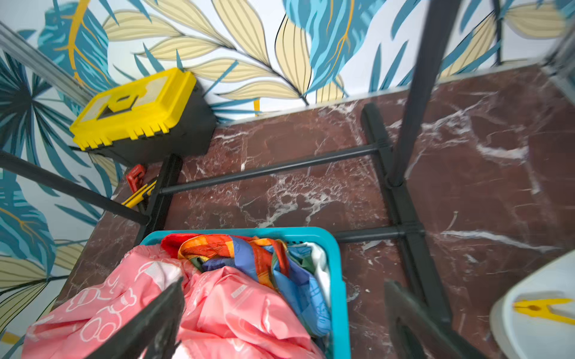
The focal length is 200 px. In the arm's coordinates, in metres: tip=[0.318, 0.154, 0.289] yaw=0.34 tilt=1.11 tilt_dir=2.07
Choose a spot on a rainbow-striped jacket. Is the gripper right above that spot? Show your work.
Rainbow-striped jacket: at (236, 249)
Spot straight below the gripper: (329, 315)
Gap right in the image ≈ -0.104 m
Gap up in the image ≈ 0.065 m
Image right, in the arm's axes = (cos(yaw), sin(yaw)) = (cos(0.34), sin(0.34)) = (0.943, 0.333)
Image up, in the arm's axes = (-sin(yaw), cos(yaw)) = (-0.333, 0.943)
Move = gap right × image right + gap up × image up = -0.104 × (0.943, 0.333) + 0.065 × (-0.333, 0.943) = (-0.120, 0.027) m
Target = tip + move = (0.318, 0.154) + (-0.120, 0.027) = (0.198, 0.181) m
Length of the move = √((-0.120)² + 0.027²) = 0.123 m
Lined up (within 0.02 m)? 0.123 ≥ 0.02, so no
